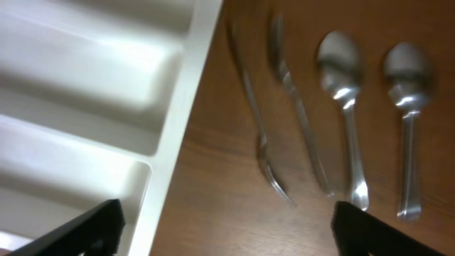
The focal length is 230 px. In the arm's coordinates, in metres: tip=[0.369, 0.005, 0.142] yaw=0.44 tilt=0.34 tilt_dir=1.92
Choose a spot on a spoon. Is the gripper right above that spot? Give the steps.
Spoon: at (407, 68)
Spot straight below the gripper: (221, 147)
Gap right in the picture ≈ 0.192 m
Gap up in the picture ≈ 0.084 m
Picture right, in the arm's axes = (cos(yaw), sin(yaw)) = (cos(0.44), sin(0.44)) = (0.905, 0.426)
Picture up, in the arm's axes = (-sin(yaw), cos(yaw)) = (-0.426, 0.905)
Move = gap right · picture right + gap up · picture up = 0.192 · (0.905, 0.426) + 0.084 · (-0.426, 0.905) = (0.138, 0.158) m
Goal = tip + move = (0.369, 0.005) + (0.138, 0.158) = (0.507, 0.163) m
Distance to move = √(0.138² + 0.158²) = 0.210 m
Lined up (within 0.02 m)? 0.210 ≥ 0.02, so no
